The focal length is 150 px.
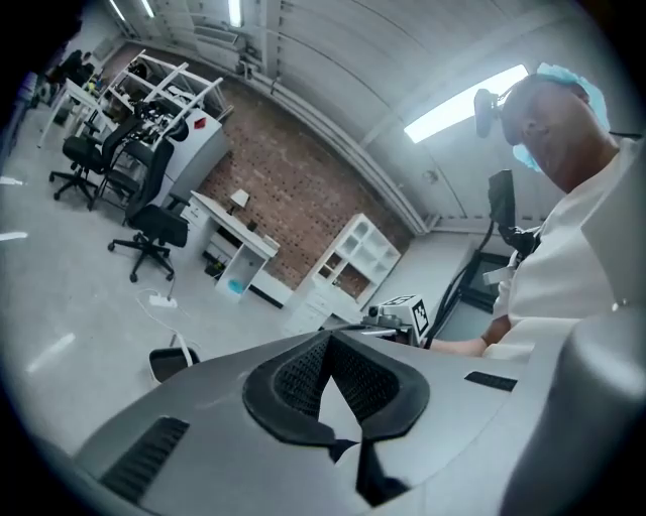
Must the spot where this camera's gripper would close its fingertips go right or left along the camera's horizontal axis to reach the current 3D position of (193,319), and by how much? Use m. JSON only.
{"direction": "left", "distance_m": 1.039}

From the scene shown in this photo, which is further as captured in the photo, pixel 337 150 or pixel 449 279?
pixel 337 150

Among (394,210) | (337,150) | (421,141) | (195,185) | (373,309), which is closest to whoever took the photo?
(373,309)

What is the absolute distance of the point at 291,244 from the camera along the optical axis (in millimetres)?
2158

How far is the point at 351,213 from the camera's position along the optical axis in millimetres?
2280

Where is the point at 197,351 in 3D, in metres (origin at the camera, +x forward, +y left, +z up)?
(0.754, 0.855, -0.644)

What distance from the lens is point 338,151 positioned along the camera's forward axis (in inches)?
80.73

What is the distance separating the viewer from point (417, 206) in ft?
7.788

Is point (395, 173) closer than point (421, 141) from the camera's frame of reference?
No

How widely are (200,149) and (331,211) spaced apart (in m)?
1.842

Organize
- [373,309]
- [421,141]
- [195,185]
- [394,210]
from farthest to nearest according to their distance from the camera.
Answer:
[394,210]
[195,185]
[421,141]
[373,309]

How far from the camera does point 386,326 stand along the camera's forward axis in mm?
217

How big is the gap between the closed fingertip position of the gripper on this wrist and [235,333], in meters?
1.488

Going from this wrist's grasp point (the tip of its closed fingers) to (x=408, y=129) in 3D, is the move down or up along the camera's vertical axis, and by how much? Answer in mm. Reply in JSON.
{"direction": "up", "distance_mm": 1232}

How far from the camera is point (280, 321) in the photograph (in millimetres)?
1891

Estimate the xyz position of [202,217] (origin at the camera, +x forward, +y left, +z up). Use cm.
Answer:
(133.8, 128.3, 41.5)

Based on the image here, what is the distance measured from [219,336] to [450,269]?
104.36 inches

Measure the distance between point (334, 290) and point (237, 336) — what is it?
130.6 centimetres

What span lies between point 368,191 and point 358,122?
104.3 centimetres

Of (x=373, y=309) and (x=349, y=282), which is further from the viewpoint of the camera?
(x=349, y=282)

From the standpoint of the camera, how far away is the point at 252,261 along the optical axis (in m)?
1.933

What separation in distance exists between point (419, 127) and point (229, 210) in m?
2.268

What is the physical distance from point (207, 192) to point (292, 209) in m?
1.232

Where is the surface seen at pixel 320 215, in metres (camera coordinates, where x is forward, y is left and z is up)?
(2.179, 0.049, 0.603)

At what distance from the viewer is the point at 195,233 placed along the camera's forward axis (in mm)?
1350

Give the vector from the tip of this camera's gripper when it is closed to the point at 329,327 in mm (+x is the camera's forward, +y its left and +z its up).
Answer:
(2331, -88, -1148)

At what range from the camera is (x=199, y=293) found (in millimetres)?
1218
